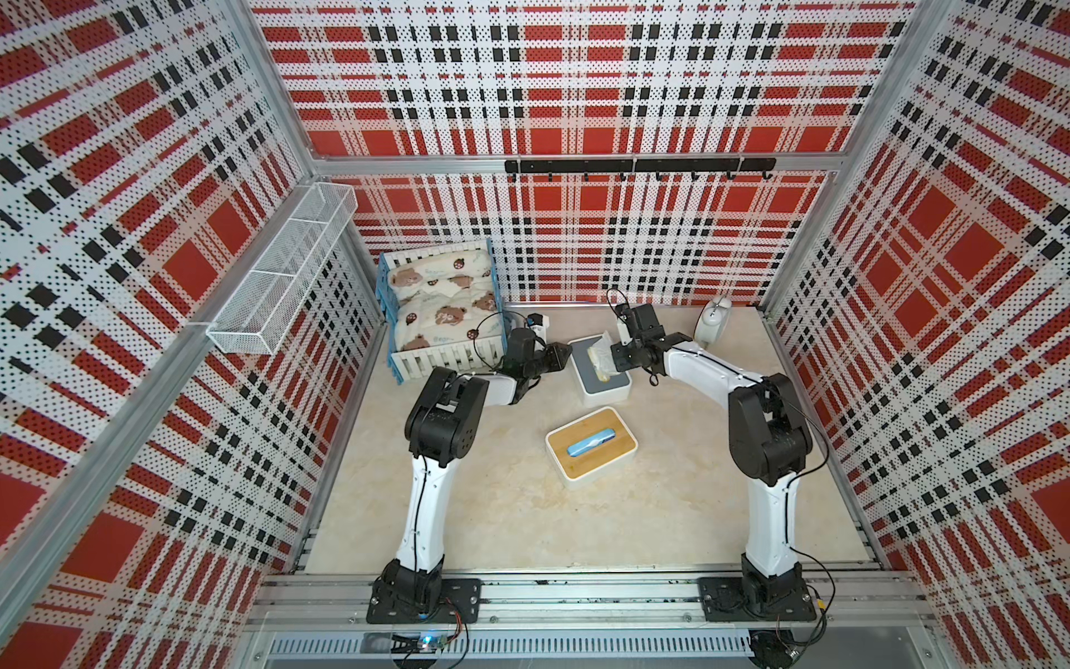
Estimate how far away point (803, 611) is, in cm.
73.4
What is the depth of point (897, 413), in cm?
80.6
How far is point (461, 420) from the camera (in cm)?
61.0
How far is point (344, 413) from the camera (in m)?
1.059
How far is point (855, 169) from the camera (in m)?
0.905
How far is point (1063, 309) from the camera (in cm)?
54.2
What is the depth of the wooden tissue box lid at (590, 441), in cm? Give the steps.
True span ≈ 17.6 cm
Edge pixels: (554, 458), (625, 424)
Span in pixels = sqrt((625 - 554)^2 + (458 - 424)^2) = 79 px
Focal length ≈ 410 px
Depth = focal length * true span / span in pixels = 410 * 17.6 / 79 = 91.3 cm
